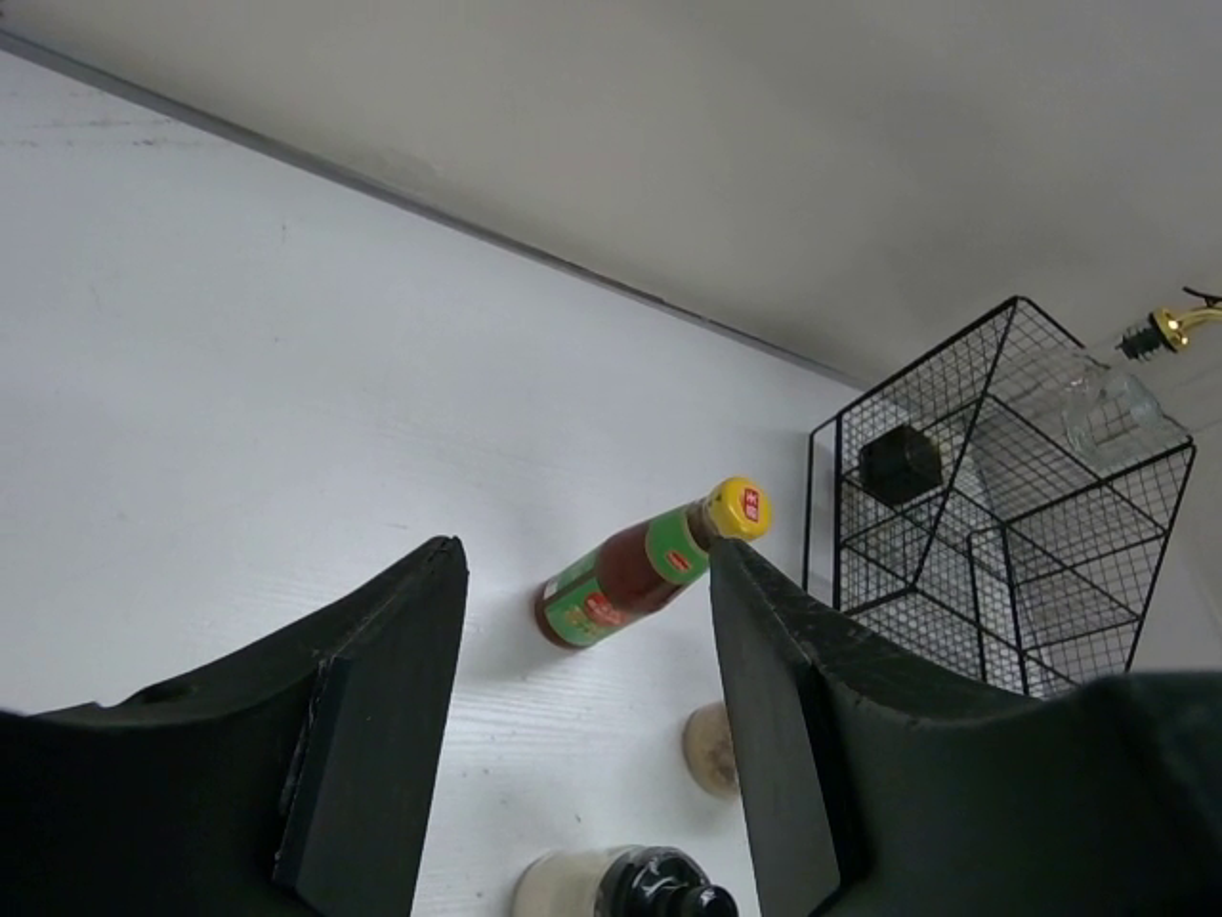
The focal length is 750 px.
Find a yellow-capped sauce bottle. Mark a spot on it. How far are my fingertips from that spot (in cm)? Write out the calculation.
Where the fingertips would meet: at (587, 550), depth ≈ 14.9 cm
Yellow-capped sauce bottle: at (634, 574), depth ≈ 41.6 cm
Ahead = object depth - fingertip depth = 41.6 - 14.9 = 26.7 cm
Right of the fingertips ≈ 1.6 cm
Down from the fingertips ≈ 4.2 cm
Straight-line distance = √(ahead² + right² + down²) = √(26.7² + 1.6² + 4.2²) = 27.1 cm
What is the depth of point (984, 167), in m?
0.631
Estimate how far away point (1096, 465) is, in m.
0.629
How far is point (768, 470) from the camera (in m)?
0.694
